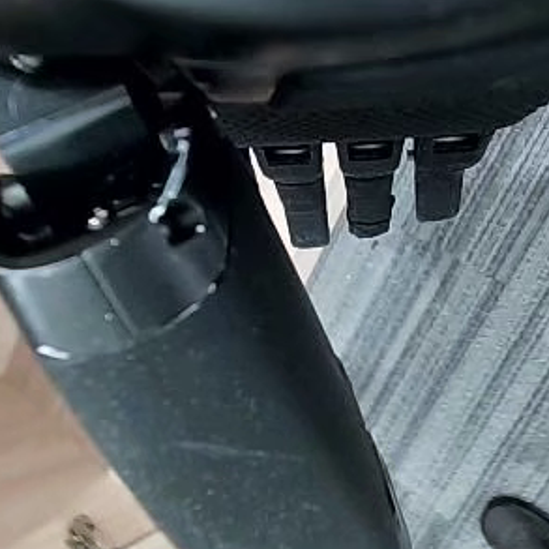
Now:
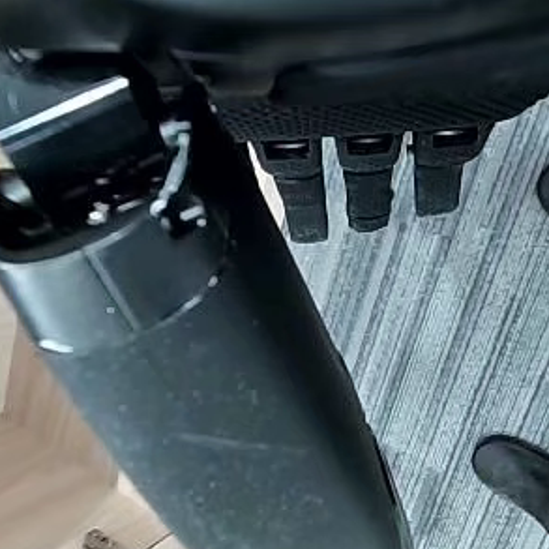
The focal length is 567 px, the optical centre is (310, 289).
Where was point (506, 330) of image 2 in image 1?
[545, 389]
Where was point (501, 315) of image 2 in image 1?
[543, 373]
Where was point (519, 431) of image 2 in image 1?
[539, 496]
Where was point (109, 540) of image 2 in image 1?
[95, 528]
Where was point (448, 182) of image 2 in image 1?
on the gripper
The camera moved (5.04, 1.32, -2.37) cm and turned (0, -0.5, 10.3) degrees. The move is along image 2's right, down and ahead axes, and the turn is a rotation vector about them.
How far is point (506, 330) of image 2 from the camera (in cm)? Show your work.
Match in image 1: (545, 389)
Lens distortion: small
With the camera's turn undone = (545, 389) rotated by (0, 0.5, -10.3) degrees = (565, 345)
Disparity in x = 565 - 506 = 59 px
Pixels from centre = 565 - 310 = 255 px
Depth = (focal length * move right - pixels from centre * move ahead) / disparity = (567 * 5.04 - 255 * (-2.37)) / 59 = (2857.68 - (-604.35)) / 59 = 3462.03 / 59 = 58.7 cm
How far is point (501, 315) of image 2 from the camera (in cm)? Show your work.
Match in image 1: (543, 373)
Lens distortion: small
With the camera's turn undone = (543, 373) rotated by (0, 0.5, -10.3) degrees = (560, 330)
Disparity in x = 560 - 501 = 59 px
Pixels from centre = 560 - 310 = 250 px
Depth = (focal length * move right - pixels from centre * move ahead) / disparity = (567 * 5.04 - 250 * (-2.37)) / 59 = (2857.68 - (-592.5)) / 59 = 3450.18 / 59 = 58.5 cm
